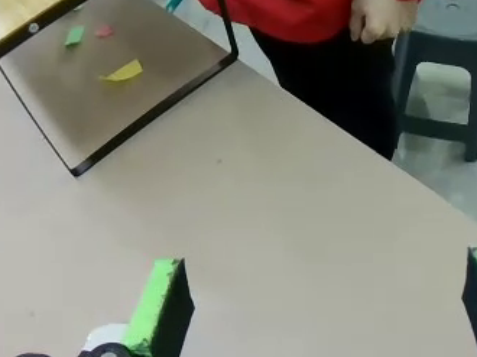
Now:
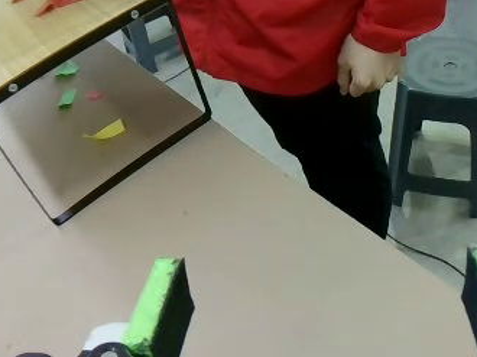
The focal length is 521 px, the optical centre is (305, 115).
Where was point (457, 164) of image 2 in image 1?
[452, 106]
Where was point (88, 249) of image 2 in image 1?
[114, 203]
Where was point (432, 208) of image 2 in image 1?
[428, 151]
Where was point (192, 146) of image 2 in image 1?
[221, 89]
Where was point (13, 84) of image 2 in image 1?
[34, 24]
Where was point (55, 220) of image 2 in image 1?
[74, 171]
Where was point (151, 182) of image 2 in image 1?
[178, 128]
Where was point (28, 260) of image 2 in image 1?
[45, 217]
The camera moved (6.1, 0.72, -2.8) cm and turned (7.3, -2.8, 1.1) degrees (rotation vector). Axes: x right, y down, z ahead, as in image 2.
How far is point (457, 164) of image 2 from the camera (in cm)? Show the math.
Same point in image 1: (452, 106)
Lens distortion: too large to triangulate
Depth by eye: about 154.8 cm
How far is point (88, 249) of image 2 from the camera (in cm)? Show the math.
Same point in image 1: (114, 203)
Lens distortion: too large to triangulate
Depth by eye: about 45.5 cm
